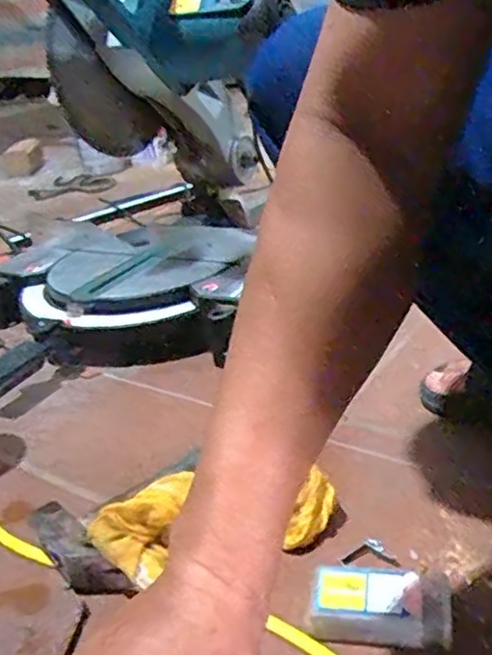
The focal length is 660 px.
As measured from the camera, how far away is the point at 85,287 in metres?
0.90

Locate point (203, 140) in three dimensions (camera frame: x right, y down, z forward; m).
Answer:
(-0.068, -0.301, 1.044)

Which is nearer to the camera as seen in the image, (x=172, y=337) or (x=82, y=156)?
(x=172, y=337)

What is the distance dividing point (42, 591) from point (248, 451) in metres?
0.29

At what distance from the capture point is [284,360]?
1.072 feet

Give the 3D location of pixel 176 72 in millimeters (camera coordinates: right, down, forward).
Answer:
(-93, -341, 863)

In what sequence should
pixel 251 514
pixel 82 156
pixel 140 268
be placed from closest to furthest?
pixel 251 514
pixel 140 268
pixel 82 156

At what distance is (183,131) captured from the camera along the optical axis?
1.01m

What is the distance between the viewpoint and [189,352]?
0.84 m

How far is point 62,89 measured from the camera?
797mm

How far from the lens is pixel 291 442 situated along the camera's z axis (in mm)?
322

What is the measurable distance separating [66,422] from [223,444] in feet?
1.54

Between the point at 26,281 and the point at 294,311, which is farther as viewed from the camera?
the point at 26,281

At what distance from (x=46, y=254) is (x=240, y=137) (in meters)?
0.35

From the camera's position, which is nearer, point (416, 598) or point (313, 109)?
point (313, 109)

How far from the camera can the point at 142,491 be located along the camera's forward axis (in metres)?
0.54

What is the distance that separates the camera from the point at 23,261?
3.367 feet

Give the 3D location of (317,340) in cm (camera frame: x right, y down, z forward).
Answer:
(3.6, 0.6, 33.4)

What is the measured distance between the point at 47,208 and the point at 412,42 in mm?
1621

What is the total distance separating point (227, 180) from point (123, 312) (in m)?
0.37

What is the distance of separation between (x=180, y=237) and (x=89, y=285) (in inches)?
6.29

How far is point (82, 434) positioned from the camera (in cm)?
73.8

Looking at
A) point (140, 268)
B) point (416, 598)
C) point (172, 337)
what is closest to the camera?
point (416, 598)
